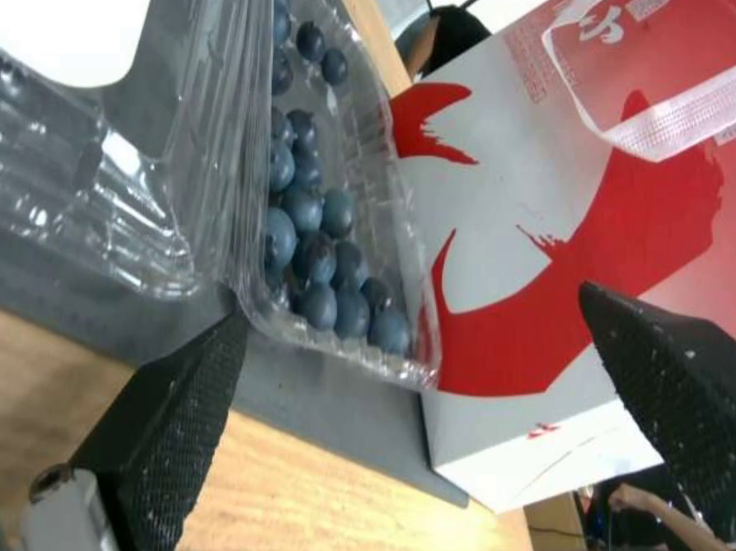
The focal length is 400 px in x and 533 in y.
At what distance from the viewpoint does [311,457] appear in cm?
16.7

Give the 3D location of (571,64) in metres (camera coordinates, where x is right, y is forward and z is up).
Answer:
(0.158, 0.307, 0.123)

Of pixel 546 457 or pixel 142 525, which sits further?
pixel 546 457

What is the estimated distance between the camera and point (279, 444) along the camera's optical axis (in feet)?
0.496

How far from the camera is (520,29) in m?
0.369

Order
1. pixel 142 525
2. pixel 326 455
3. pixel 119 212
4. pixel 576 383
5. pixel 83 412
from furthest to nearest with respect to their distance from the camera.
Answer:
pixel 576 383, pixel 326 455, pixel 119 212, pixel 83 412, pixel 142 525

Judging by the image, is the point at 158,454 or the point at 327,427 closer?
the point at 158,454

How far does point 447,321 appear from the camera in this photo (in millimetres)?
298

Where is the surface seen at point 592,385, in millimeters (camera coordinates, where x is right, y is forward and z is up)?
(136, 240, -50)

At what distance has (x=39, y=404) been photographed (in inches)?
3.43

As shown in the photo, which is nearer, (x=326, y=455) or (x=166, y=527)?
(x=166, y=527)

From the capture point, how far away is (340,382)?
0.203 meters

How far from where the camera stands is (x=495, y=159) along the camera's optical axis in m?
0.316

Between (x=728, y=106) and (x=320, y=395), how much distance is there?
0.243 m

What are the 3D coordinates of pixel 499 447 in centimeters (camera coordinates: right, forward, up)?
(8.5, 25.8, -8.4)

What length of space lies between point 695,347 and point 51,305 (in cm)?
14.3

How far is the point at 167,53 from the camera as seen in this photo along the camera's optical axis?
0.152 m

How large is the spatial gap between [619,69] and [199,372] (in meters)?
0.315

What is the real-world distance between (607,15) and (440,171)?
0.155 meters

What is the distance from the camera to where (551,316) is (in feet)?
0.859

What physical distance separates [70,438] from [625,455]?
1.192 feet

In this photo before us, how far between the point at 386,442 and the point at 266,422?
9.8 cm

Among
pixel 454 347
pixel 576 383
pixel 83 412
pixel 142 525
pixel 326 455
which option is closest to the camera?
pixel 142 525
